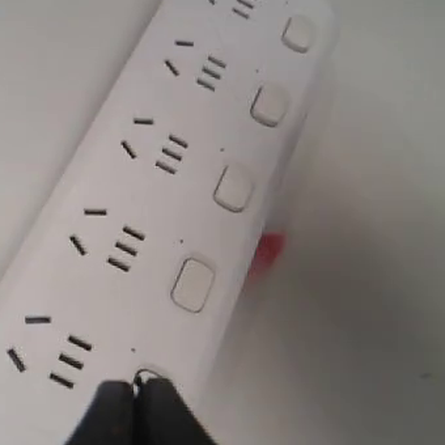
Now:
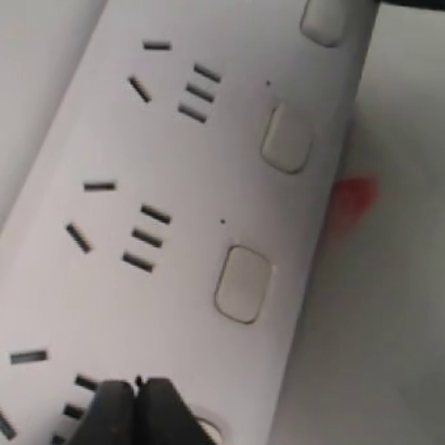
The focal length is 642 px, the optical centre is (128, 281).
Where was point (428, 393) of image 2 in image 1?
[333, 400]
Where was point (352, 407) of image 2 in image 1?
[270, 414]
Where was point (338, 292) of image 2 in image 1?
[257, 324]
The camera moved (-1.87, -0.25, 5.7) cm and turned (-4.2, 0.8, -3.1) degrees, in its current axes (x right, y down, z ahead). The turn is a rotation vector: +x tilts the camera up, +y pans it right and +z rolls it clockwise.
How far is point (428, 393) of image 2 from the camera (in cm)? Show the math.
Match in image 1: (333, 400)
Lens distortion: small
Corrected for the turn = (333, 400) rotated by (4.2, -0.8, 3.1) degrees = (316, 362)
Shift in x = 316 − 428 = -112 px
Pixels from centre = 316 − 128 = 188 px
Depth = (focal length × move right − pixels from centre × move ahead) / shift = (642 × (-1.87) − 188 × 5.7) / (-112) = (-1200.54 − 1071.6) / (-112) = -2272.14 / (-112) = 20.3 cm
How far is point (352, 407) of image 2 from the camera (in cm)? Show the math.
Match in image 1: (270, 414)
Lens distortion: small
Corrected for the turn = (270, 414) rotated by (4.2, -0.8, 3.1) degrees = (253, 372)
Shift in x = 253 − 352 = -99 px
Pixels from centre = 253 − 128 = 125 px
Depth = (focal length × move right − pixels from centre × move ahead) / shift = (642 × (-1.87) − 125 × 5.7) / (-99) = (-1200.54 − 712.5) / (-99) = -1913.04 / (-99) = 19.3 cm
